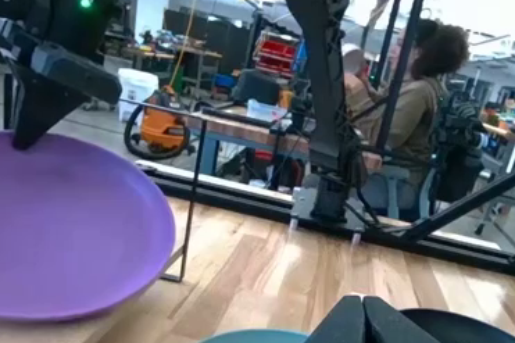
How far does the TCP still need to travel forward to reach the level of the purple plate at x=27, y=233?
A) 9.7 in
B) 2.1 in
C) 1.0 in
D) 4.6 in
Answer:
A)
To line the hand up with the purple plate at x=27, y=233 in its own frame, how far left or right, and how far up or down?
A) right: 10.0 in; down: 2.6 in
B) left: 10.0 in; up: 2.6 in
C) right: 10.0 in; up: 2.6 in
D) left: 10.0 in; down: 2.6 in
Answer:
D)
